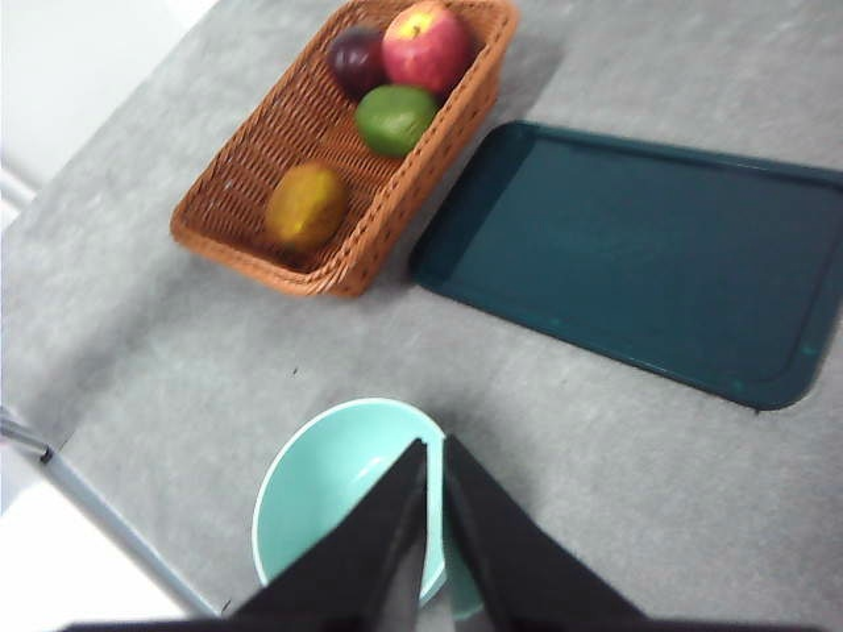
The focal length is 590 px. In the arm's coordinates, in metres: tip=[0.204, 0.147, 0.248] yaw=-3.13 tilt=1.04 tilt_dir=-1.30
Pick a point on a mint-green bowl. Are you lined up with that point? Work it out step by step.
Mint-green bowl: pixel (332, 461)
Where the gripper would land if lowered vertically: (607, 621)
Error right in the picture ≈ -0.149 m
Error up in the picture ≈ 0.091 m
Picture right, in the arm's axes = (cos(yaw), sin(yaw)) = (cos(-3.13), sin(-3.13)) = (-1.000, -0.012)
Picture up, in the arm's axes = (-sin(yaw), cos(yaw)) = (0.012, -1.000)
Move = error right × picture right + error up × picture up = -0.149 × (-1.000, -0.012) + 0.091 × (0.012, -1.000) = (0.150, -0.089) m
Target = tip + move = (0.204, 0.147) + (0.150, -0.089) = (0.354, 0.058) m
Length of the move = √(0.150² + (-0.089)²) = 0.174 m
Lined up (within 0.02 m)? 0.174 ≥ 0.02, so no
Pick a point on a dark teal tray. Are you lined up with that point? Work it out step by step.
Dark teal tray: pixel (686, 263)
Where the gripper would land if lowered vertically: (607, 621)
Error right in the picture ≈ 0.081 m
Error up in the picture ≈ 0.193 m
Picture right, in the arm's axes = (cos(yaw), sin(yaw)) = (cos(-3.13), sin(-3.13)) = (-1.000, -0.012)
Picture up, in the arm's axes = (-sin(yaw), cos(yaw)) = (0.012, -1.000)
Move = error right × picture right + error up × picture up = 0.081 × (-1.000, -0.012) + 0.193 × (0.012, -1.000) = (-0.079, -0.194) m
Target = tip + move = (0.204, 0.147) + (-0.079, -0.194) = (0.125, -0.047) m
Length of the move = √((-0.079)² + (-0.194)²) = 0.209 m
Lined up (within 0.02 m)? 0.209 ≥ 0.02, so no
